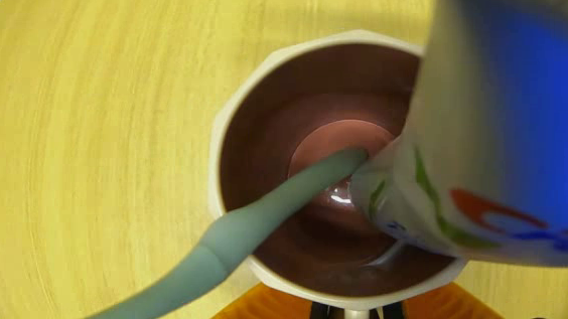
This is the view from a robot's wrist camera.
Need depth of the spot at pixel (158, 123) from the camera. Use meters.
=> 0.297
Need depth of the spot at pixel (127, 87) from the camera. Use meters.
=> 0.311
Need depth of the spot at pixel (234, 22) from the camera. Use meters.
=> 0.296
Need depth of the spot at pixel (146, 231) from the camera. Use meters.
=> 0.286
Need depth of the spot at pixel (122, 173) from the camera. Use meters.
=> 0.298
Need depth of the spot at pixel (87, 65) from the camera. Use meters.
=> 0.329
